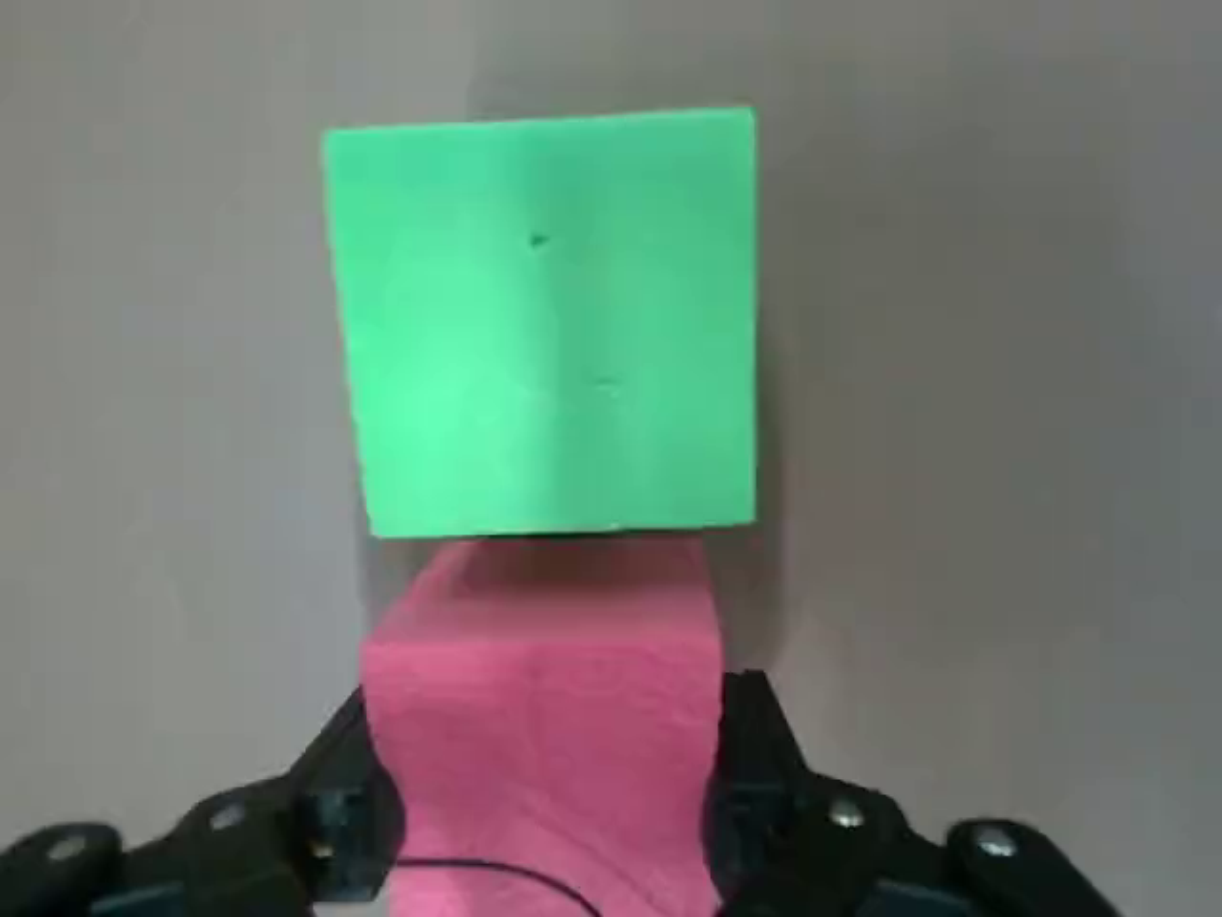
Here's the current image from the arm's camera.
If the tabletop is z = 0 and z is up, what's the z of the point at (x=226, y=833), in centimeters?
8.5 cm.
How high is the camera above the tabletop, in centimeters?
16.5 cm.
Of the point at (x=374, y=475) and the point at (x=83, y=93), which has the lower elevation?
The point at (x=83, y=93).
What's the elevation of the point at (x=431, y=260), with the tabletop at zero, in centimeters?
5.5 cm.
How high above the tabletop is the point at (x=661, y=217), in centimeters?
5.5 cm.
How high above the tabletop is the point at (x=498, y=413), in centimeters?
5.6 cm.
